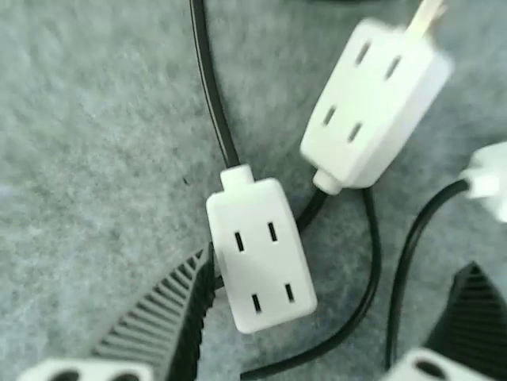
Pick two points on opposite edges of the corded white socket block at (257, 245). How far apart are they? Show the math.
Physical span ~ 2.7 cm
Edge pixels: (217, 257), (298, 234)
Apparent span = sqrt((298 - 217)**2 + (257 - 234)**2) = 84 px
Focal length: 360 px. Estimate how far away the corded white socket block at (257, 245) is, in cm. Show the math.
Distance = focal length * physical span / apparent span = 360 * 2.7 / 84 = 11.6 cm
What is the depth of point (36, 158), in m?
0.13
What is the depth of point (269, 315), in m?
0.12
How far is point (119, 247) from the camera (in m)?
0.13
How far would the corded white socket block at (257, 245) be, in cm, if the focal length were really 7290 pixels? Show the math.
Distance = focal length * physical span / apparent span = 7290 * 2.7 / 84 = 234.3 cm
